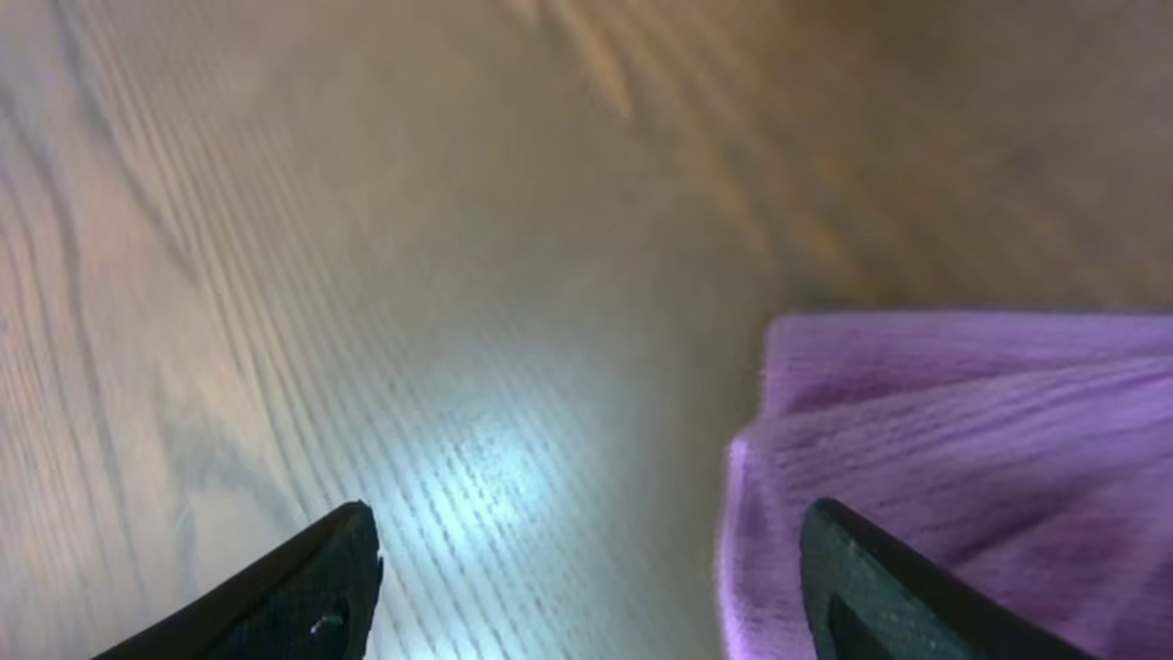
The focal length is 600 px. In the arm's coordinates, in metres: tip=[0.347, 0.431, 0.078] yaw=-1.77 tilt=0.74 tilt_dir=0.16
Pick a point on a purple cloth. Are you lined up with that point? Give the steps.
Purple cloth: pixel (975, 424)
Spot straight below the gripper: (672, 518)
Offset right in the picture ≈ 0.078 m
Offset up in the picture ≈ 0.023 m
Picture right, in the arm's axes = (cos(yaw), sin(yaw)) = (cos(-1.77), sin(-1.77)) = (-0.198, -0.980)
Picture up, in the arm's axes = (-sin(yaw), cos(yaw)) = (0.980, -0.198)
Move = offset right × picture right + offset up × picture up = 0.078 × (-0.198, -0.980) + 0.023 × (0.980, -0.198) = (0.007, -0.081) m
New position = tip + move = (0.347, 0.431) + (0.007, -0.081) = (0.354, 0.350) m
Distance to move = √(0.007² + (-0.081)²) = 0.081 m
Lined up (within 0.02 m)? 0.081 ≥ 0.02, so no
